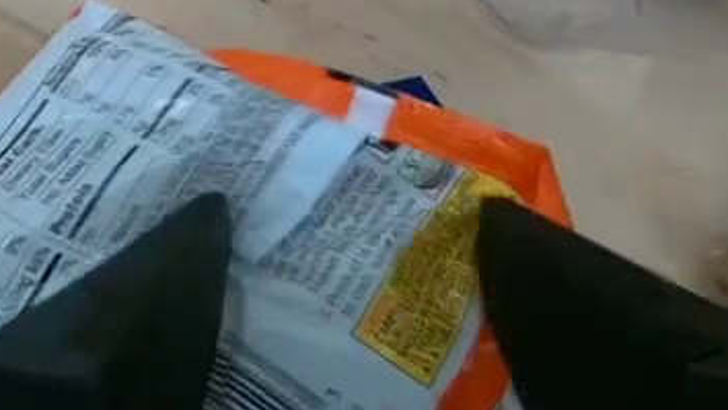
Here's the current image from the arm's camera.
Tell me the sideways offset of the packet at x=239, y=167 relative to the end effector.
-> 18 millimeters to the left
